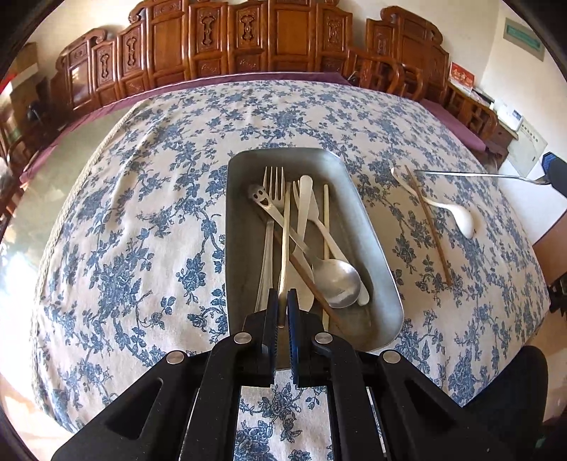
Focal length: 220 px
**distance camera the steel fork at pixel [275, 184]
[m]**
The depth is 0.240 metres.

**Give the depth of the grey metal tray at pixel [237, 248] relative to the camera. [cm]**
About 20.9 centimetres from the camera.

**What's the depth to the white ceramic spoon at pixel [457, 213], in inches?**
Looks like 9.6 inches.

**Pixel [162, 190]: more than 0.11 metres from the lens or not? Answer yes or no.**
Yes.

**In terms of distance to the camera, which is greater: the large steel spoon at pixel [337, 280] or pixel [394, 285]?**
Farther: the large steel spoon at pixel [337, 280]

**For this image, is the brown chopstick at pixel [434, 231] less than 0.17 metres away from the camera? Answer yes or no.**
No.

